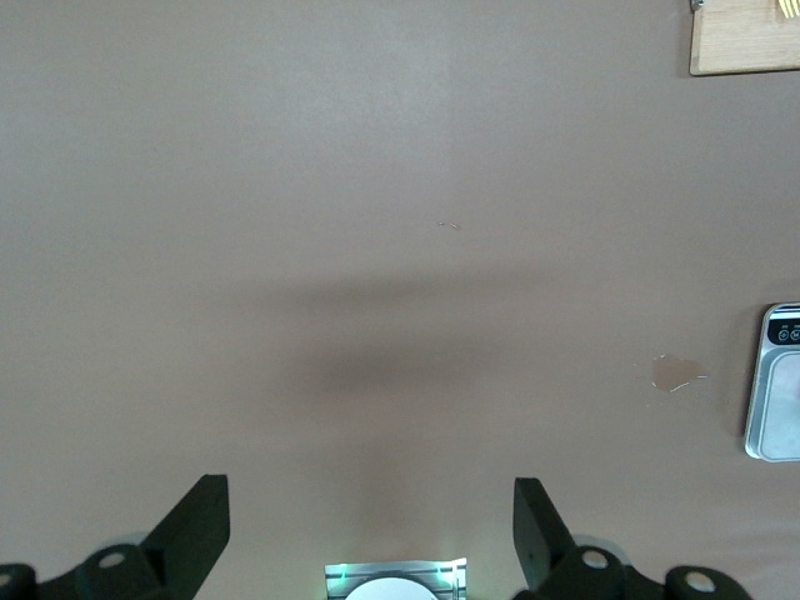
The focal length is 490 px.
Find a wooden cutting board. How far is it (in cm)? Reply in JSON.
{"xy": [746, 38], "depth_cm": 49.1}
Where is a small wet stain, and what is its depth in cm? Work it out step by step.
Pixel: (675, 370)
Opposite edges: (653, 373), (706, 373)
Size in the image = 706 - 653 = 53 px
True size ≈ 6.8 cm
Distance = focal length · true size / size in the image = 490 · 6.8 / 53 = 62.9 cm
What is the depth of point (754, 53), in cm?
49.5
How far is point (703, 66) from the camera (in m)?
0.498
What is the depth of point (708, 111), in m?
0.514
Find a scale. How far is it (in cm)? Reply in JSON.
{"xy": [781, 400], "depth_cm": 56.7}
